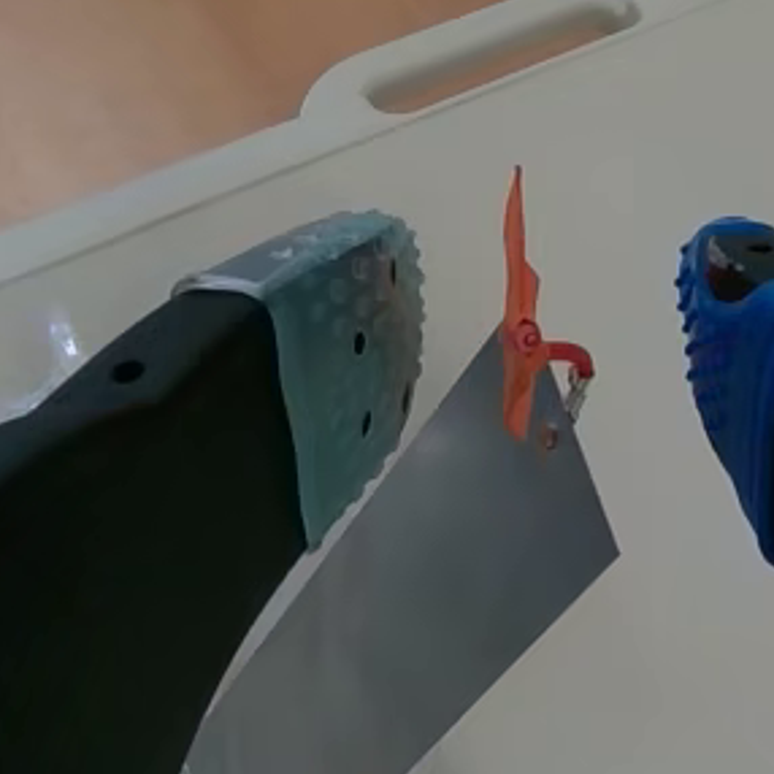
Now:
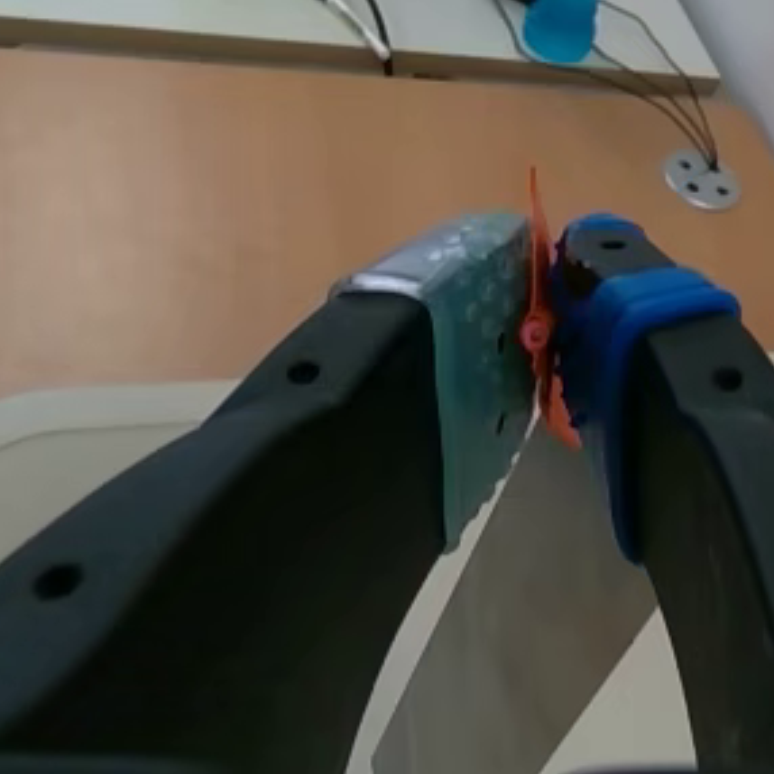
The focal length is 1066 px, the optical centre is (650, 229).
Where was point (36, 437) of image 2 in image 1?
out of view
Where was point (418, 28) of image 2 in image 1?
out of view
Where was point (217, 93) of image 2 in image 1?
out of view
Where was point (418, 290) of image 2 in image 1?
on the gripper
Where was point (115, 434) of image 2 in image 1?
out of view
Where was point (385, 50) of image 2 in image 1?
out of view
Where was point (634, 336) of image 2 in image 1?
on the gripper
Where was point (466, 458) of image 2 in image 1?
on the gripper
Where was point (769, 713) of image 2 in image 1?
on the gripper
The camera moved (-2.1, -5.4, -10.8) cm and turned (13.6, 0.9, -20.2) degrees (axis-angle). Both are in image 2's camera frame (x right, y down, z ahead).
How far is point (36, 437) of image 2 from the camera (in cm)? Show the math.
In image 1: out of view, so can't triangulate
Estimated depth ≈ 36.5 cm
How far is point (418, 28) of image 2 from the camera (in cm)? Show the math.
In image 1: out of view, so can't triangulate
Estimated depth ≈ 95.0 cm
